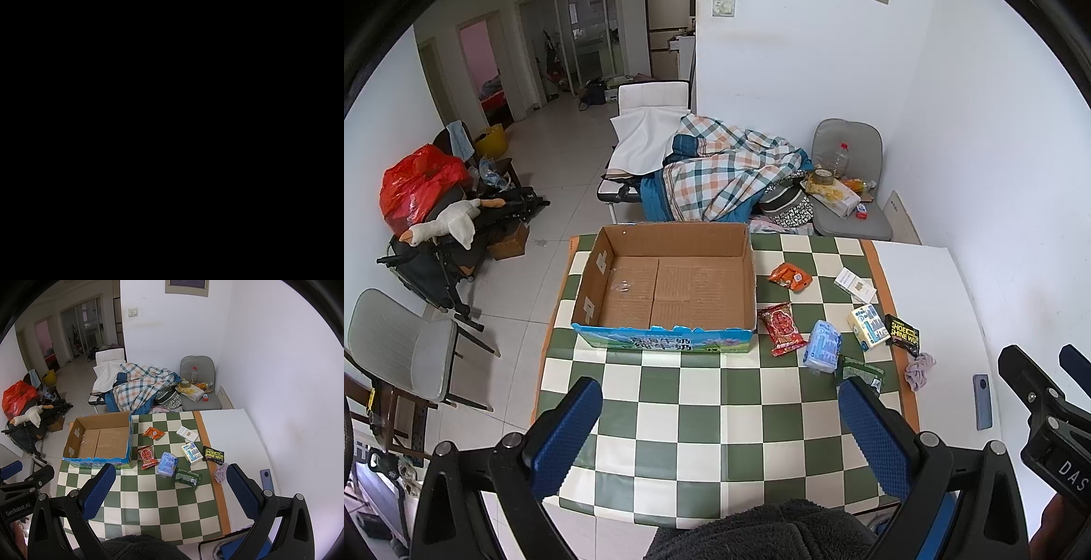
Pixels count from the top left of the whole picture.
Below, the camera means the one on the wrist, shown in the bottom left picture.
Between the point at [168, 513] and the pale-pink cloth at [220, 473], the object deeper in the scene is the pale-pink cloth at [220, 473].
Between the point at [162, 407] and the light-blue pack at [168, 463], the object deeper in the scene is the point at [162, 407].
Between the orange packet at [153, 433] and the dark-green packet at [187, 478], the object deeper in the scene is the orange packet.
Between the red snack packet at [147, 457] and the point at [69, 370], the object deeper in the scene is the point at [69, 370].
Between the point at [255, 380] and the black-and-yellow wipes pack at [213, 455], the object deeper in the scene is the point at [255, 380].
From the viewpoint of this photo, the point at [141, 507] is 0.474 m away.
